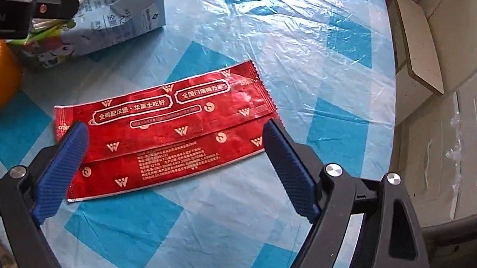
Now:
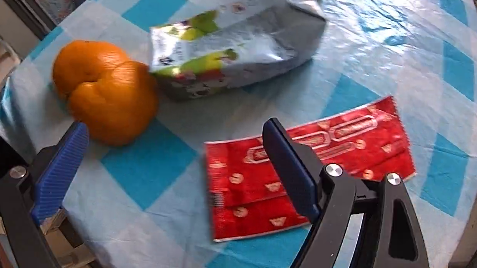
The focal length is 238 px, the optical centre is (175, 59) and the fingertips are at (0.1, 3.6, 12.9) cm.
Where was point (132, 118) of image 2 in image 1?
out of view
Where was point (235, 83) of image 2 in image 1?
[79, 51]
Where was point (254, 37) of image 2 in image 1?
[94, 8]
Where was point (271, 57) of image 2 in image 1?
[105, 23]
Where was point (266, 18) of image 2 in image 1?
out of view
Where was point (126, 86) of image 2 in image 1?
out of view
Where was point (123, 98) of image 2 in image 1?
out of view
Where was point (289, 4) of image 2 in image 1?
out of view
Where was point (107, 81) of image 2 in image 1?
out of view
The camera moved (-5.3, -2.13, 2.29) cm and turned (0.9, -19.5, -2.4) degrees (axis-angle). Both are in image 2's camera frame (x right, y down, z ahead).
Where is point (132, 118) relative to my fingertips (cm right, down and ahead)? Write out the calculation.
In image 1: out of view, so can't triangulate
Depth ≈ 16.1 cm
Right of the camera = (x - centre x) · depth / focal length = (132 - 175) · 16.1 / 238 = -2.9 cm
Down from the camera = (y - centre y) · depth / focal length = (118 - 59) · 16.1 / 238 = 4.0 cm
Offset = (right, down, depth) - fingertips = (-2.9, 4.0, 16.1) - (0.1, 3.6, 12.9) = (-3.0, 0.4, 3.2) cm
Between the fingers? no
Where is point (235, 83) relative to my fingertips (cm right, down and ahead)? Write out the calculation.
In image 1: (79, 51)
Lens distortion: too large to triangulate
Depth ≈ 15.9 cm
Right of the camera = (x - centre x) · depth / focal length = (235 - 175) · 15.9 / 238 = 4.0 cm
Down from the camera = (y - centre y) · depth / focal length = (83 - 59) · 15.9 / 238 = 1.6 cm
Offset = (right, down, depth) - fingertips = (4.0, 1.6, 15.9) - (0.1, 3.6, 12.9) = (3.9, -2.0, 3.0) cm
Between the fingers? no
